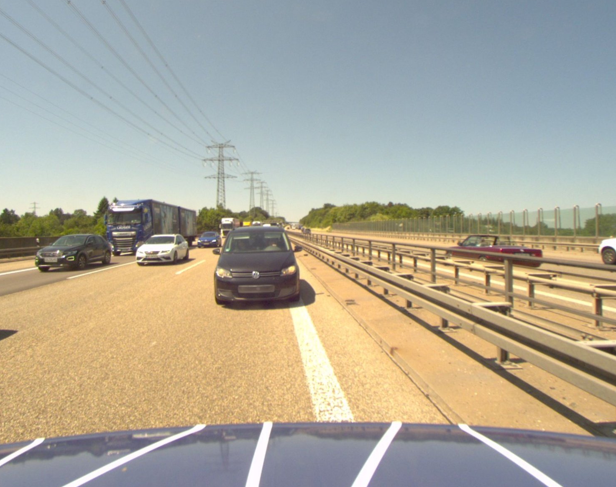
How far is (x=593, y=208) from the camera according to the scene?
99.8ft

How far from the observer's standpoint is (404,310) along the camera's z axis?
6.68 meters

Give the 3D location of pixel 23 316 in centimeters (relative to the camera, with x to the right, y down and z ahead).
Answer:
(-599, 152, 740)

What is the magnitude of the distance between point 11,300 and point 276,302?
7.31 meters

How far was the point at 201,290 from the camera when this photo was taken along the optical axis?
33.9 feet

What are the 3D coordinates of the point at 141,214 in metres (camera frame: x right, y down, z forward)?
(-11.37, -1.98, 24.46)

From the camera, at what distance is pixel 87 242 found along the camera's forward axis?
16115 millimetres

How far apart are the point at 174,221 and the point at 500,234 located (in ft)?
109

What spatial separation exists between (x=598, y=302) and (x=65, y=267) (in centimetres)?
1640

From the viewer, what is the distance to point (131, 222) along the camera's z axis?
79.1 ft

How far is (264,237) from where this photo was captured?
904 centimetres

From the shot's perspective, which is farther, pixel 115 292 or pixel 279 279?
pixel 115 292

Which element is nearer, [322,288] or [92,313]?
[92,313]

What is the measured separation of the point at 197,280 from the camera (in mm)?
12389

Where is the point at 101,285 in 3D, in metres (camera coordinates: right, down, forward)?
(-6.71, 1.34, 11.58)

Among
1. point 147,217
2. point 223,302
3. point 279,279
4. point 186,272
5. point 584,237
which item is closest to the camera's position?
point 223,302

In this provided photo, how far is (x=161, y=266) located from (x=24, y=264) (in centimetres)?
975

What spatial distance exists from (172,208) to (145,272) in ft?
59.6

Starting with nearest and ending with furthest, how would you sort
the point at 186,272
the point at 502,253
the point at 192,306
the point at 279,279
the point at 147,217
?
1. the point at 279,279
2. the point at 192,306
3. the point at 502,253
4. the point at 186,272
5. the point at 147,217

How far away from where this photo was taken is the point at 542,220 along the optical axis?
36.2 meters

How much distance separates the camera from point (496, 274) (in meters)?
8.32

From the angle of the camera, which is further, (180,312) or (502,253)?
(502,253)

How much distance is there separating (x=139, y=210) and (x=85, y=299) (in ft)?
54.5
